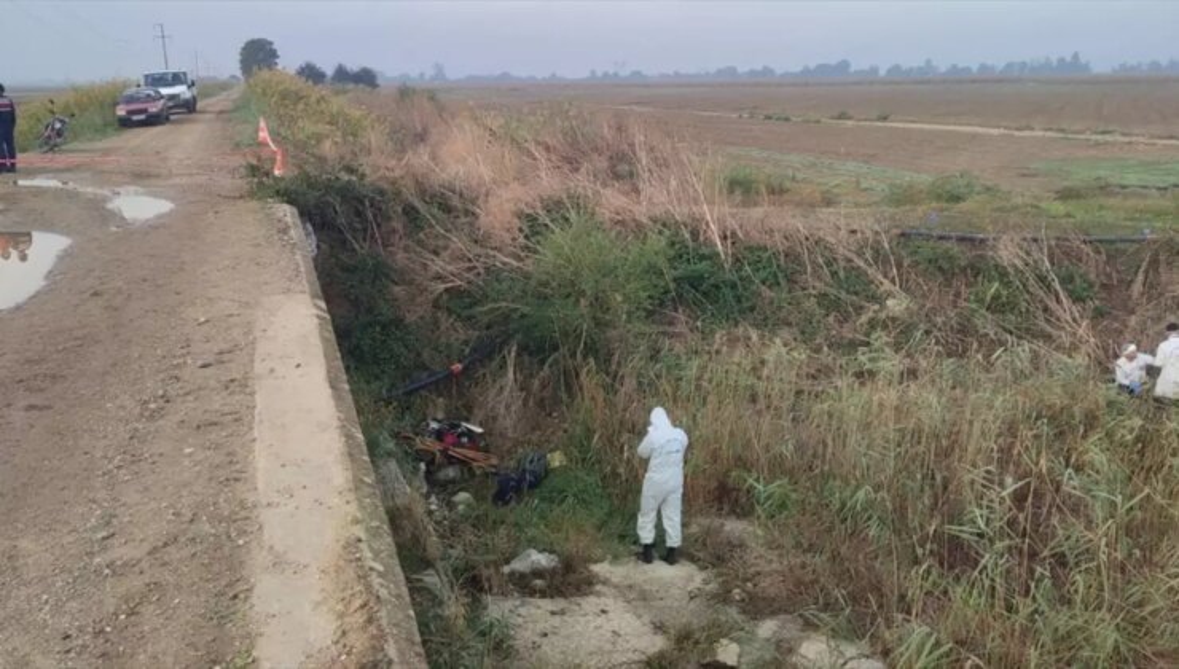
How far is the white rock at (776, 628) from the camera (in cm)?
649.2
